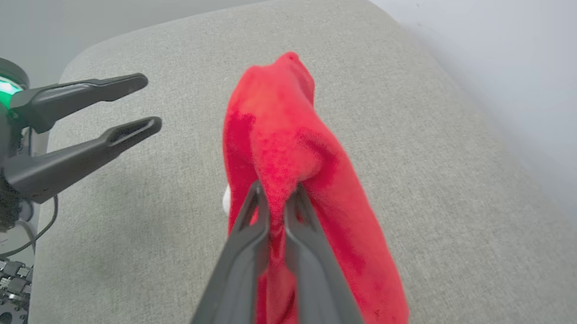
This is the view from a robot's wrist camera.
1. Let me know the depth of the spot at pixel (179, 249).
Around 245 mm.
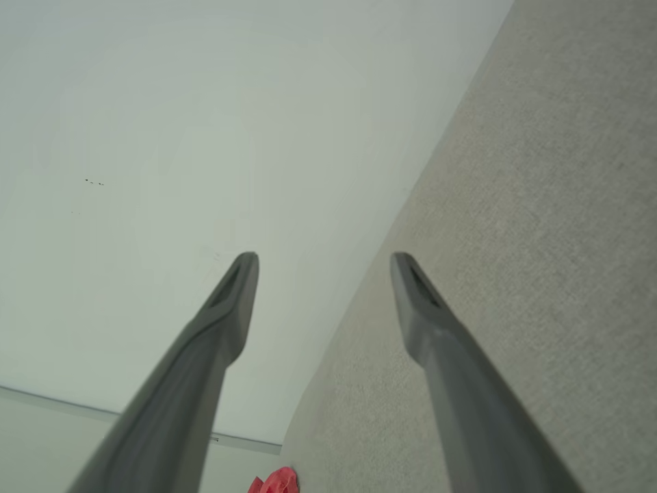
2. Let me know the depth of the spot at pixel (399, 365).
Around 312 mm.
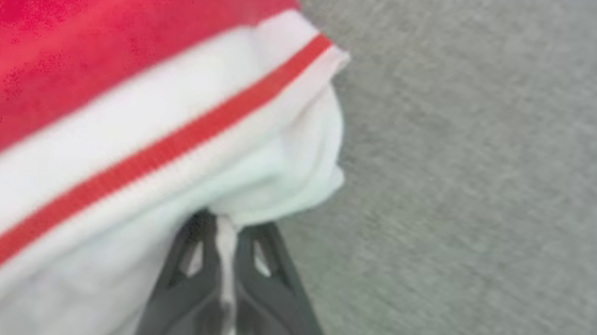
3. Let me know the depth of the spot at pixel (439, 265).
Around 129 mm.
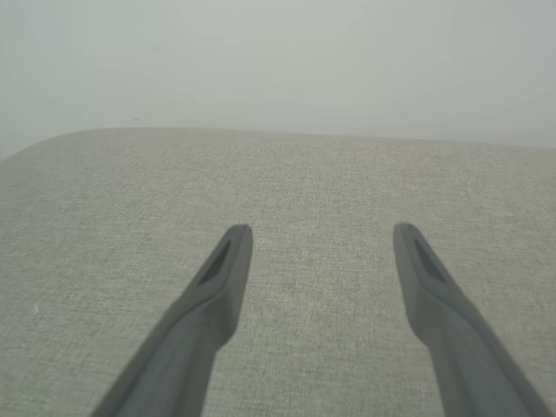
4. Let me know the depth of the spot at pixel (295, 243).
Around 229 mm.
